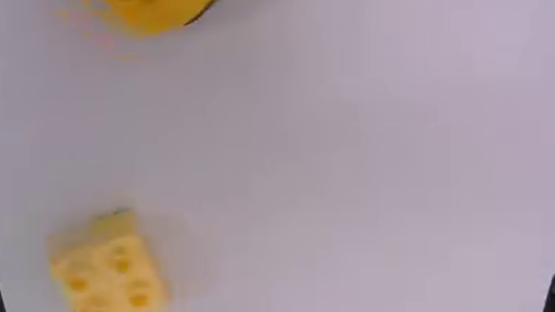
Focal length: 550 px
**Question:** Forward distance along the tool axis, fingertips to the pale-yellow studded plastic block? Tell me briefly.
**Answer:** Estimated 8.1 cm.

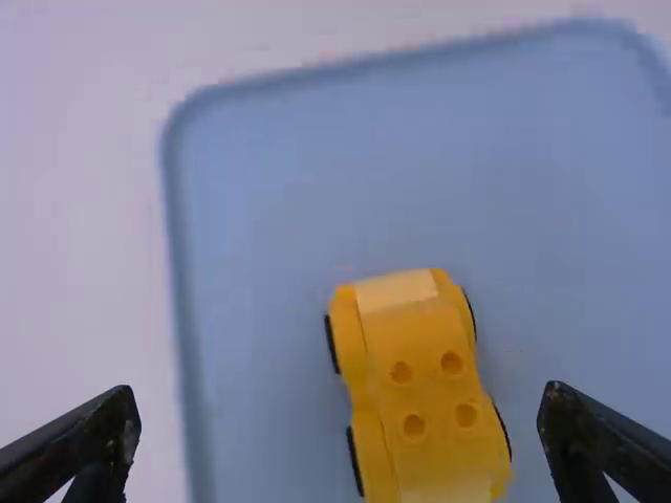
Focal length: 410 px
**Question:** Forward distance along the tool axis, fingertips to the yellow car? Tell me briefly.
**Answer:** Estimated 3.4 cm.

